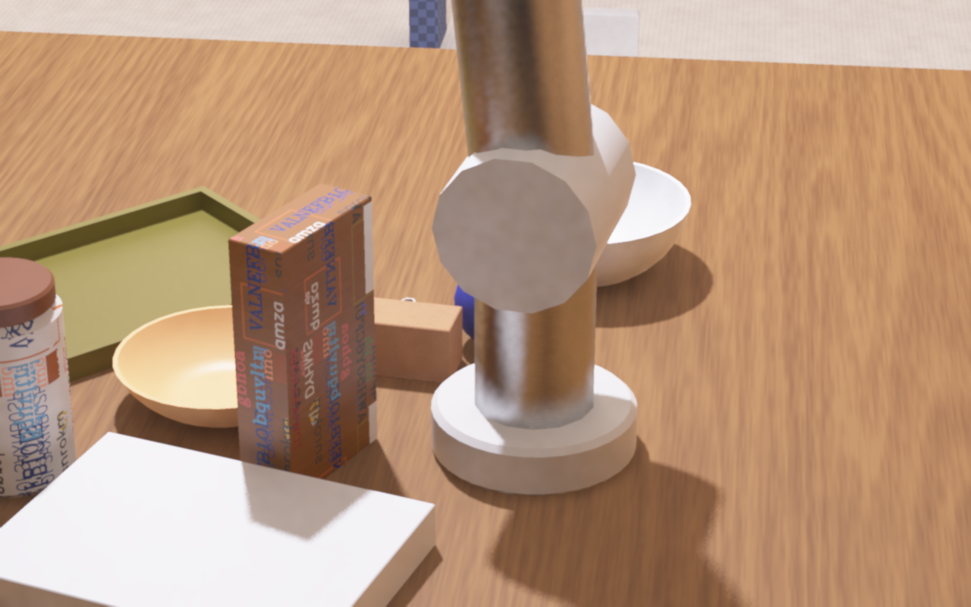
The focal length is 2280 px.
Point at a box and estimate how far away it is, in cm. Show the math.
Position in the image: (306, 333)
Endpoints: (299, 196), (306, 475)
Size in the image = √((306 - 299)² + (475 - 196)²) = 279 px
True size ≈ 17.6 cm
Depth = focal length · true size / size in the image = 2280 · 17.6 / 279 = 143.8 cm
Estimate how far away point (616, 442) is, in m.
1.452
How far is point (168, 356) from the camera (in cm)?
158.1
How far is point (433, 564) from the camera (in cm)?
137.6
